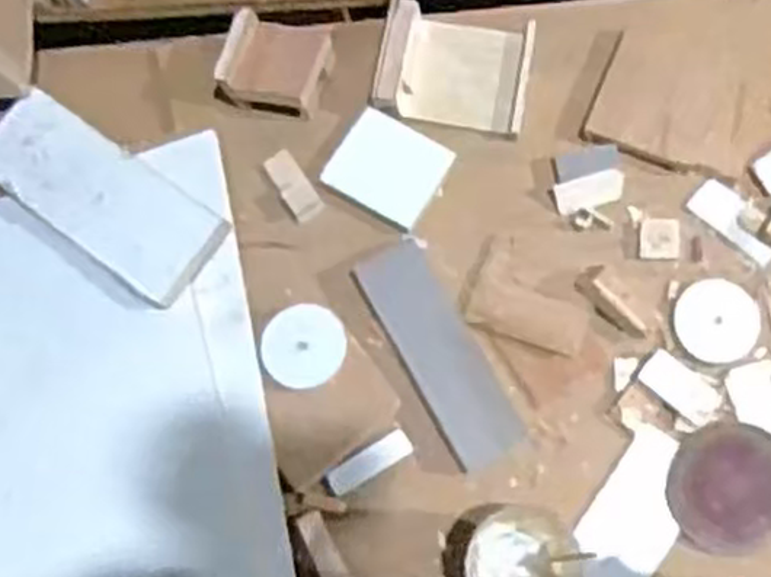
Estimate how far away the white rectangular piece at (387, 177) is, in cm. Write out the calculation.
Opposite edges: (340, 142), (435, 197)
Physical size ~ 7.7 cm
Size in pixels = sqrt((435 - 340)**2 + (197 - 142)**2) = 110 px
Focal length ~ 1050 px
Depth = focal length * physical size / size in pixels = 1050 * 7.7 / 110 = 73.5 cm
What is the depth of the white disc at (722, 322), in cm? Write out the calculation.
Opposite edges: (670, 322), (762, 322)
Physical size ~ 6.1 cm
Size in pixels = 762 - 670 = 92 px
Depth = focal length * physical size / size in pixels = 1050 * 6.1 / 92 = 69.6 cm
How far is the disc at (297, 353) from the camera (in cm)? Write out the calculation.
Opposite edges: (258, 345), (347, 345)
Physical size ~ 5.8 cm
Size in pixels = 347 - 258 = 89 px
Depth = focal length * physical size / size in pixels = 1050 * 5.8 / 89 = 68.4 cm
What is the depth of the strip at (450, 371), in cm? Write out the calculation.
Opposite edges: (380, 248), (501, 460)
Physical size ~ 16.1 cm
Size in pixels = sqrt((501 - 380)**2 + (460 - 248)**2) = 244 px
Depth = focal length * physical size / size in pixels = 1050 * 16.1 / 244 = 69.3 cm
